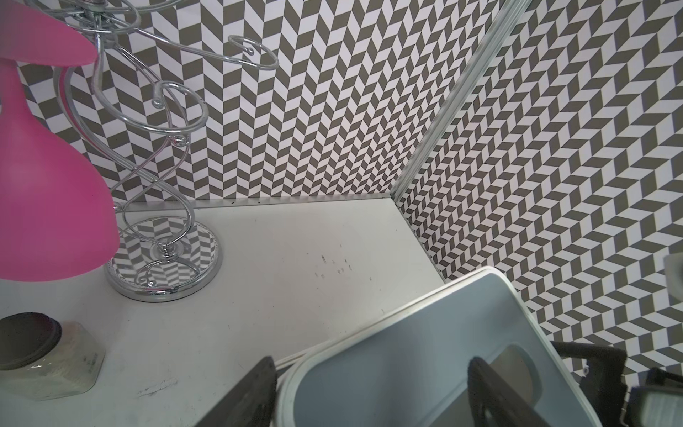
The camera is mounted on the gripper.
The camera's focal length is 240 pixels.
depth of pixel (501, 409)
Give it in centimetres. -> It's 6.5 cm away.
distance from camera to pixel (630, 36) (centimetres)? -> Somewhere near 38.2 cm.
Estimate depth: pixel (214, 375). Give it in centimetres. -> Pixel (214, 375) sits about 33.6 cm away.
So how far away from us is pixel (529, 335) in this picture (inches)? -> Around 6.4 in.
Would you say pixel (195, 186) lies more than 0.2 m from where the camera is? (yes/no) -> Yes
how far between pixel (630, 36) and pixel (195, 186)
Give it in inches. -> Straight line: 31.5 in.
